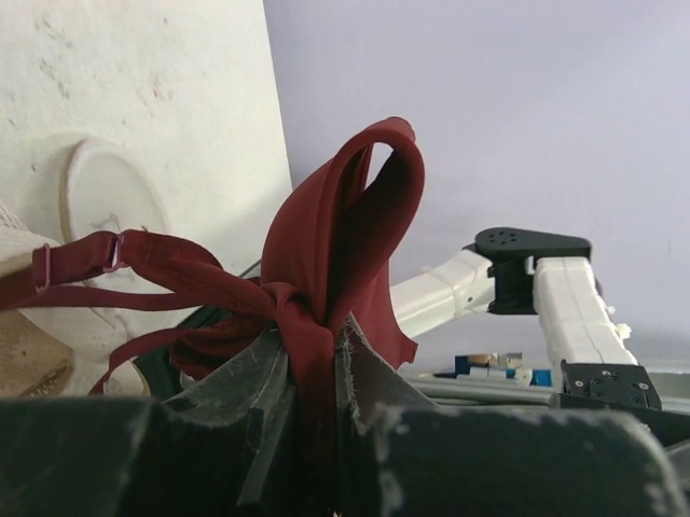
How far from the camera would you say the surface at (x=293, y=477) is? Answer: 8.6 centimeters
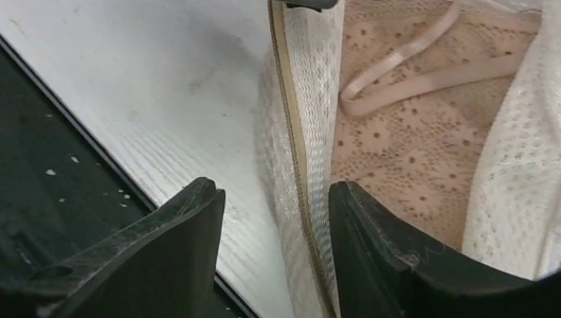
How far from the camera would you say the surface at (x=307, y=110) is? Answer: 13.5 centimeters
